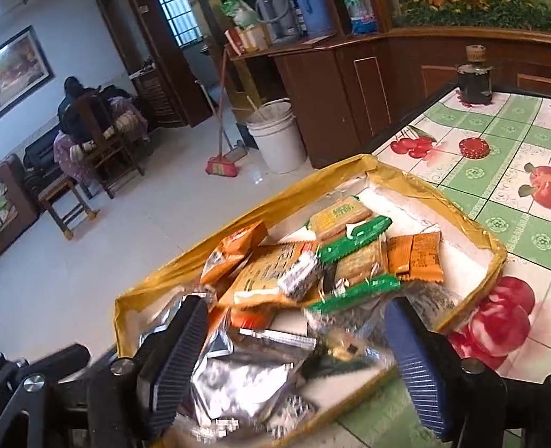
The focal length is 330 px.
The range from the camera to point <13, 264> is 2667 millimeters.
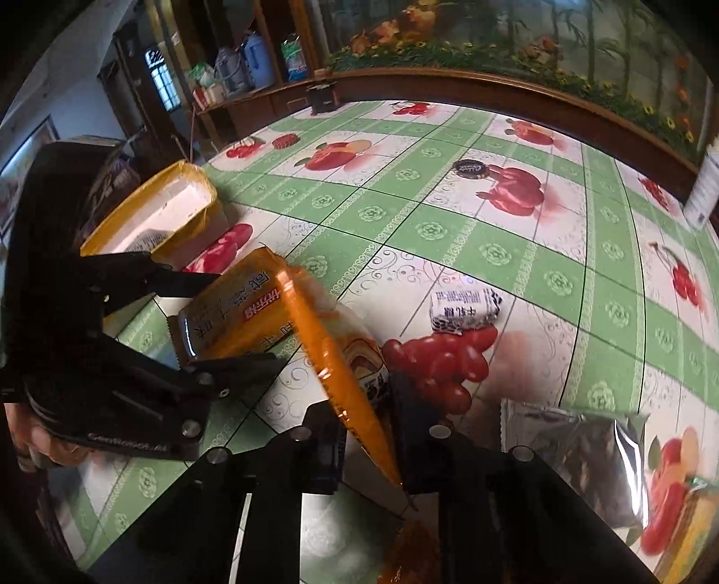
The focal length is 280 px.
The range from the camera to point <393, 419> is 95 millimeters.
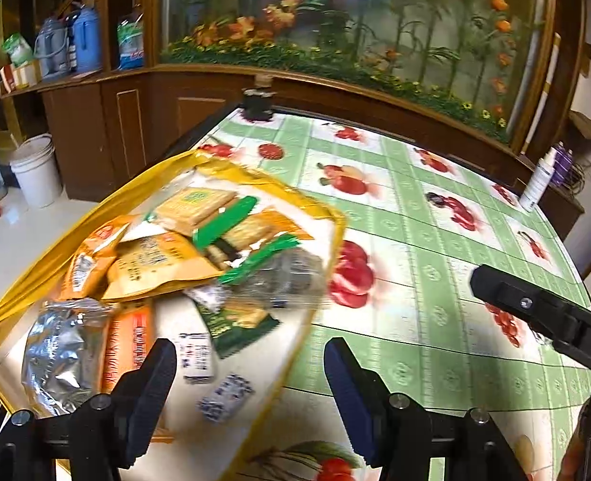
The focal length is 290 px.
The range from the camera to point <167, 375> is 92 millimeters.
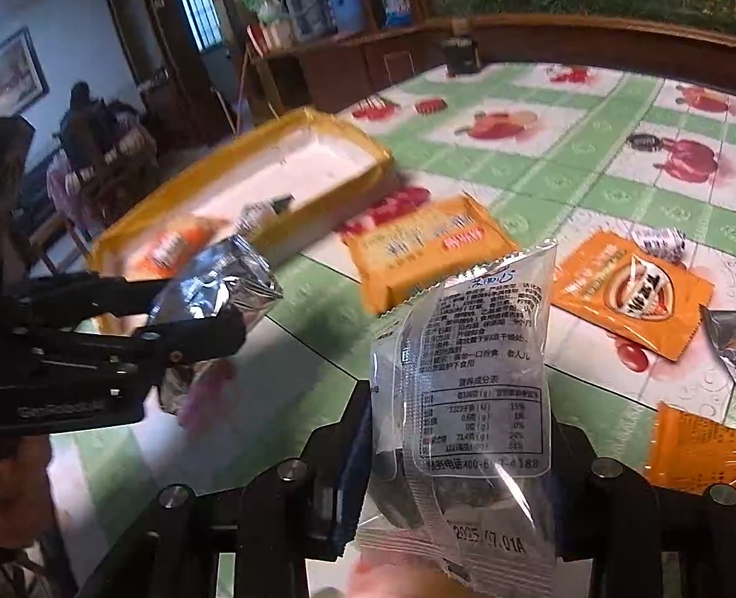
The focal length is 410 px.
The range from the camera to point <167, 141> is 3852 millimeters.
